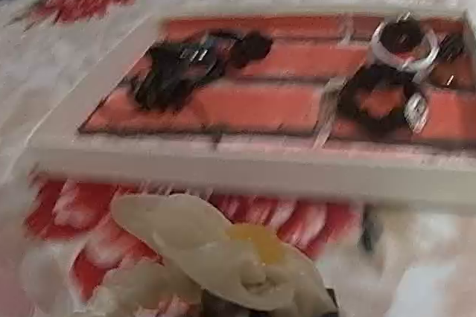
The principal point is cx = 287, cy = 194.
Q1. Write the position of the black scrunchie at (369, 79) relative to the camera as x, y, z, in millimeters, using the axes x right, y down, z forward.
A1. (58, -77, 330)

